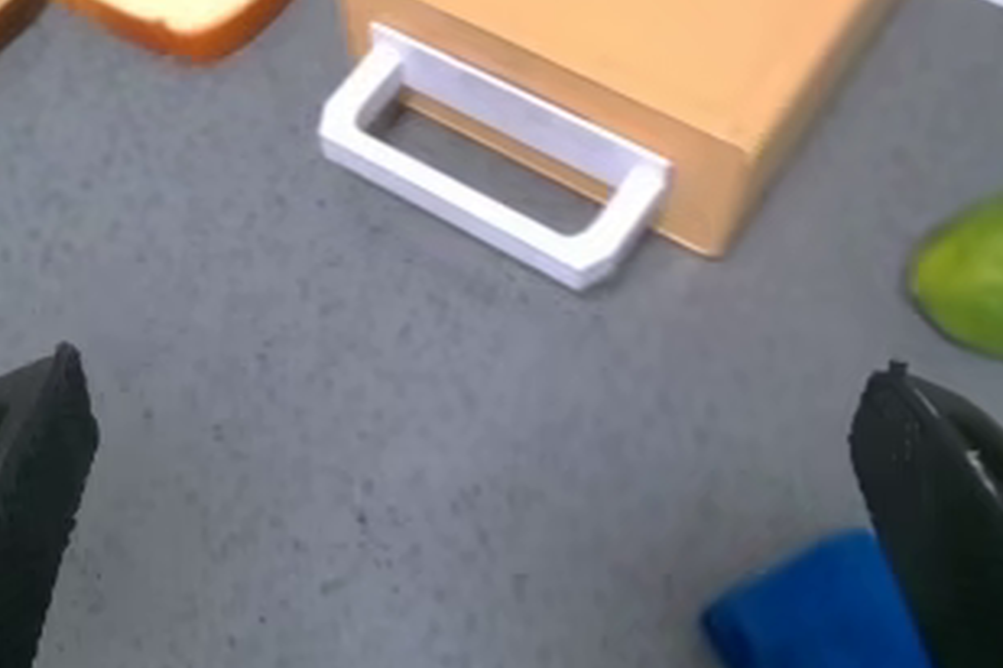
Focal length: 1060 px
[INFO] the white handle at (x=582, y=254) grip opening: 6.4 cm.
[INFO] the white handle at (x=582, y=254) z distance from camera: 42.0 cm.
